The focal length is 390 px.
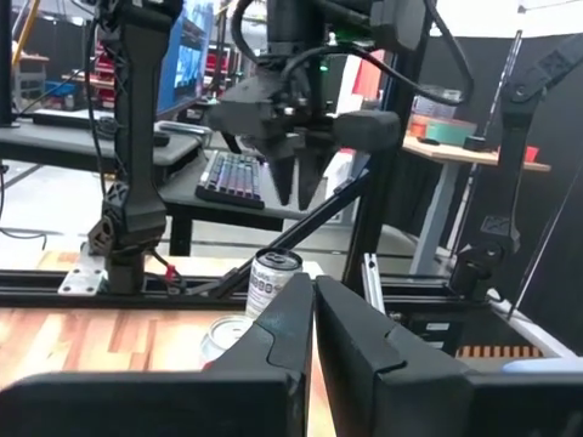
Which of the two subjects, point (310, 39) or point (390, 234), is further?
point (390, 234)

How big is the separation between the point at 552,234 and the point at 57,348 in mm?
2562

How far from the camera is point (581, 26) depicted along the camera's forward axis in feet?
7.408

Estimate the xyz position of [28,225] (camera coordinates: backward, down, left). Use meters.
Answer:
(-2.497, 0.043, 1.724)

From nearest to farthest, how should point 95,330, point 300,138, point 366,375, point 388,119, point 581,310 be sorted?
point 366,375, point 388,119, point 300,138, point 95,330, point 581,310

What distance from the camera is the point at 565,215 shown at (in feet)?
7.328

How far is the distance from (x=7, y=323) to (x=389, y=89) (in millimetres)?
592

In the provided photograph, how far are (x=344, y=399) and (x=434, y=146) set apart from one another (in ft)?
7.606

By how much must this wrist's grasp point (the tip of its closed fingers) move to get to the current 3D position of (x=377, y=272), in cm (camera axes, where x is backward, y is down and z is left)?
(-51.5, 6.5, -12.8)

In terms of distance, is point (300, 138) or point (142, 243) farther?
point (142, 243)

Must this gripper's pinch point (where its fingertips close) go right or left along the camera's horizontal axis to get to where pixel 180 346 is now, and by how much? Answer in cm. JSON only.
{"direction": "left", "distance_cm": 15.0}

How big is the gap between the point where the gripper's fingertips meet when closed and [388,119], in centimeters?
25.3

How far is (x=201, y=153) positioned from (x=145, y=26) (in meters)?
0.760

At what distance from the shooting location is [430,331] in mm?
716

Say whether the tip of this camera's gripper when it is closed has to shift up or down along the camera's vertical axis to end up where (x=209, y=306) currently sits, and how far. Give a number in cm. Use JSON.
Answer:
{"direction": "down", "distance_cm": 11.2}

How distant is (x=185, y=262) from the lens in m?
0.714

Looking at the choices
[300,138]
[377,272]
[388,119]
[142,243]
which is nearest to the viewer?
[388,119]

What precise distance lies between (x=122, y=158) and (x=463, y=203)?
2.698 meters

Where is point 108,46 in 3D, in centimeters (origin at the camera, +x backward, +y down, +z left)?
(-45.3, -20.2, 21.5)

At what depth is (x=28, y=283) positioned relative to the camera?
55.6 centimetres

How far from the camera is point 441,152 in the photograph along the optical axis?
2047 millimetres

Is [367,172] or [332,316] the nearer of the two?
[332,316]

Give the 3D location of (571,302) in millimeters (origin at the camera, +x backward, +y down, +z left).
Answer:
(-2152, 456, -1510)

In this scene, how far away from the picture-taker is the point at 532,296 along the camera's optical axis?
7.793 ft

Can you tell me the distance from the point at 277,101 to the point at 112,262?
1.178ft

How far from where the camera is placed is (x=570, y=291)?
216.5 centimetres

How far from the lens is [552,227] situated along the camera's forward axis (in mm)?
2283
